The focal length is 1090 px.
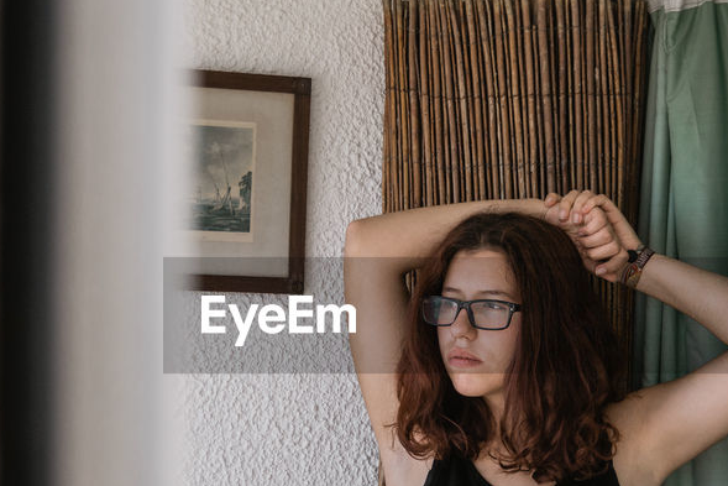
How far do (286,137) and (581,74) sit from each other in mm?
585

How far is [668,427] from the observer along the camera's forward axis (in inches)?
65.6

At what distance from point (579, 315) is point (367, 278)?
14.8 inches

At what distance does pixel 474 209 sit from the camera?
1.82m

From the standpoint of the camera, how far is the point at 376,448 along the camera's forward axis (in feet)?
7.25

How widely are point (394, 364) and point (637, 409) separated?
0.40 meters

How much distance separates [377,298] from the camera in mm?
1863

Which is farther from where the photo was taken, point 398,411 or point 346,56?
point 346,56

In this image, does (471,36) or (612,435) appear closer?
(612,435)

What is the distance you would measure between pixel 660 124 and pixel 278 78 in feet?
2.40

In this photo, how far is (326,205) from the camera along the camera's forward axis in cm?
219

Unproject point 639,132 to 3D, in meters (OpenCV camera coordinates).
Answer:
(0.51, -0.20, 2.00)

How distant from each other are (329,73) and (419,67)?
239mm

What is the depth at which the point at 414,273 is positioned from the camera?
6.47 ft

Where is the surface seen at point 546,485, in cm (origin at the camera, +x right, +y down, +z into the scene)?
(28, 37, 165)

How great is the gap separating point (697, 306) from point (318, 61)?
0.93 metres

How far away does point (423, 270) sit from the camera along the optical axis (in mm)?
1816

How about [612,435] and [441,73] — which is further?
[441,73]

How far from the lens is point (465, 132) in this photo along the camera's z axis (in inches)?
79.3

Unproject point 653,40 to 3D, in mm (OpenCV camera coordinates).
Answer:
(528, -368, 2000)

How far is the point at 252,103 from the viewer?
215 centimetres
